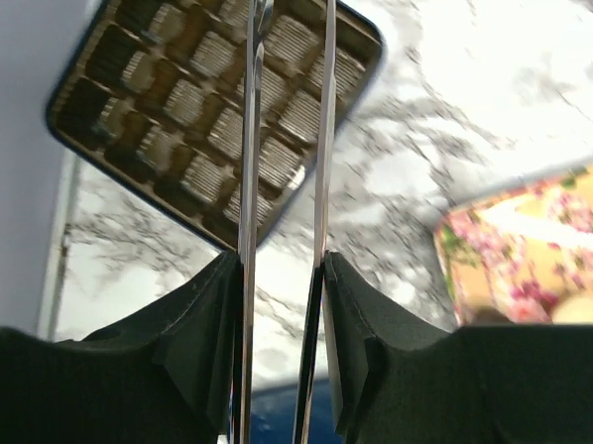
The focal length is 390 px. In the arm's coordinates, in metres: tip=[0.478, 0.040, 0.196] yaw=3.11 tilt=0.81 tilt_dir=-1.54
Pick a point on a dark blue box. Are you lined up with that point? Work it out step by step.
Dark blue box: at (217, 97)
Going straight down, the gripper lands at: (305, 218)
Gap right in the image ≈ -0.069 m
Gap up in the image ≈ 0.098 m
Image right, in the arm's axes = (cos(yaw), sin(yaw)) = (cos(3.11), sin(3.11)) = (-1.000, 0.032)
Image up, in the arm's axes = (-sin(yaw), cos(yaw)) = (-0.032, -1.000)
Move = gap right × image right + gap up × image up = -0.069 × (-1.000, 0.032) + 0.098 × (-0.032, -1.000) = (0.066, -0.100) m
New position = tip + move = (0.478, 0.040) + (0.066, -0.100) = (0.544, -0.060) m
Distance to move = √(0.066² + (-0.100)²) = 0.120 m
Lined up (within 0.02 m)? 0.120 ≥ 0.02, so no
